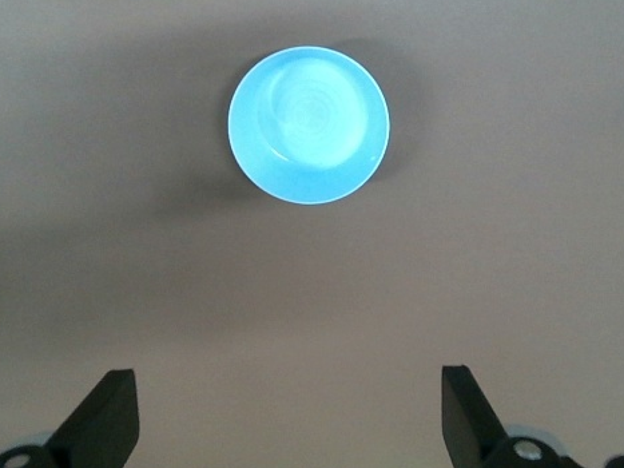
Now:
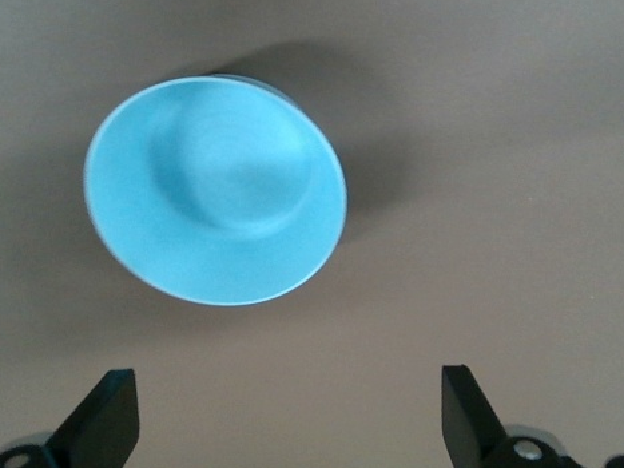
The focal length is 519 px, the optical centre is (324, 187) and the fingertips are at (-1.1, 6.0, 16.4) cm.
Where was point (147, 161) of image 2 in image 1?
[258, 108]
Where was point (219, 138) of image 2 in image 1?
[306, 97]
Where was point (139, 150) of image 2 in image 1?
[256, 99]
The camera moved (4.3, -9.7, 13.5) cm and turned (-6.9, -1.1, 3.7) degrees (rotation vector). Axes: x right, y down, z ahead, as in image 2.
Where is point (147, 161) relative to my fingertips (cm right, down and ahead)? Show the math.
Match in image 1: (258, 108)
Lens distortion: small
With the camera's turn undone = (258, 108) rotated by (6.9, 1.1, -3.7) degrees = (259, 47)
Parallax in y = 47 - 161 = -114 px
Pixels from centre = 47 - 187 = -140 px
Depth = (focal length * move down - pixels from centre * move ahead) / parallax = (519 * (-9.7) - (-140) * 13.5) / (-114) = (-5034.3 - (-1890)) / (-114) = -3144.3 / (-114) = 27.6 cm
Right of the camera = (x - centre x) * depth / focal length = (147 - 324) * 27.6 / 519 = -9.4 cm
Down from the camera = (y - centre y) * depth / focal length = (161 - 187) * 27.6 / 519 = -1.4 cm
Offset = (right, down, depth) - fingertips = (-9.4, -1.4, 27.6) - (-1.1, 6.0, 16.4) = (-8.3, -7.4, 11.2) cm
Between the fingers? no
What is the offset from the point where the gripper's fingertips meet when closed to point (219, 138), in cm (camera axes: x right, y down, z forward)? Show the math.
Match in image 1: (306, 97)
Lens distortion: small
With the camera's turn undone = (306, 97) rotated by (6.9, 1.1, -3.7) degrees = (308, 32)
Parallax in y = 32 - 138 = -106 px
Pixels from centre = 32 - 187 = -155 px
Depth = (focal length * move down - pixels from centre * move ahead) / parallax = (519 * (-9.7) - (-155) * 13.5) / (-106) = (-5034.3 - (-2092.5)) / (-106) = -2941.8 / (-106) = 27.8 cm
Right of the camera = (x - centre x) * depth / focal length = (219 - 324) * 27.8 / 519 = -5.6 cm
Down from the camera = (y - centre y) * depth / focal length = (138 - 187) * 27.8 / 519 = -2.6 cm
Offset = (right, down, depth) - fingertips = (-5.6, -2.6, 27.8) - (-1.1, 6.0, 16.4) = (-4.5, -8.6, 11.4) cm
Between the fingers? no
